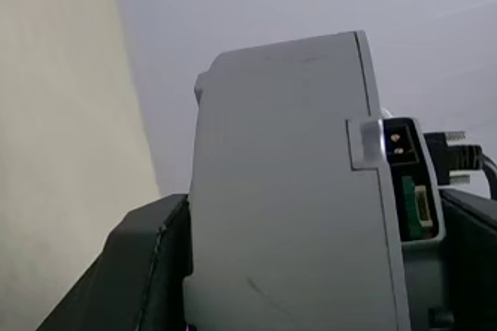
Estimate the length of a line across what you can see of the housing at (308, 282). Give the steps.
Physical span ≈ 2.9 cm
Endpoints: (185, 299), (403, 270)
Span in pixels = √((403 − 185)² + (299 − 270)²) = 220 px
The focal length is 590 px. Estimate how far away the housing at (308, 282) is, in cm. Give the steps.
Distance from the camera = focal length × physical span ÷ span in pixels = 590 × 2.9 ÷ 220 = 7.8 cm
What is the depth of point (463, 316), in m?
0.085
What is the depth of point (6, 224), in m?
0.283
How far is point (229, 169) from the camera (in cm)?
9.1
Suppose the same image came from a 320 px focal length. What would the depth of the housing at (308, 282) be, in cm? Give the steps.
Distance from the camera = focal length × physical span ÷ span in pixels = 320 × 2.9 ÷ 220 = 4.2 cm
